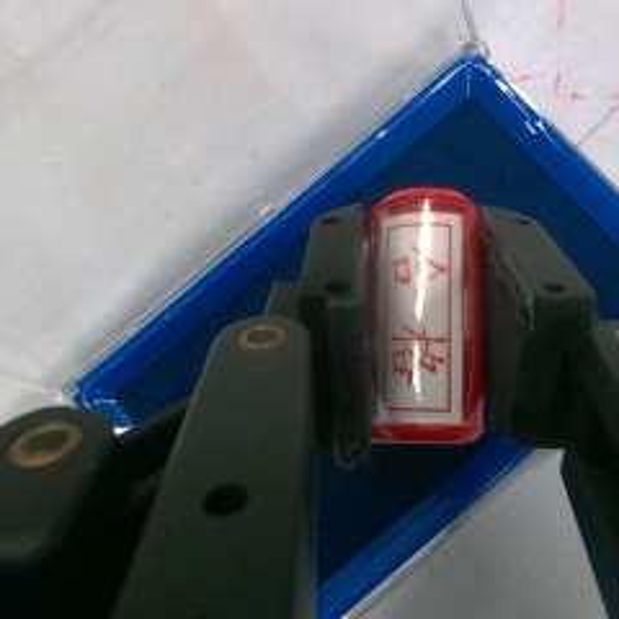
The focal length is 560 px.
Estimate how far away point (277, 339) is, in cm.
8.0
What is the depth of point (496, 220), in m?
0.107
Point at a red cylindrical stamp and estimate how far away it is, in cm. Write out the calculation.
Pixel: (424, 220)
Edges: (425, 189), (425, 439)
Size in the image = 439 - 189 = 250 px
Real size: about 4.6 cm
Distance = focal length * real size / size in the image = 560 * 4.6 / 250 = 10.3 cm
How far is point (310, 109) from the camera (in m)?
0.158
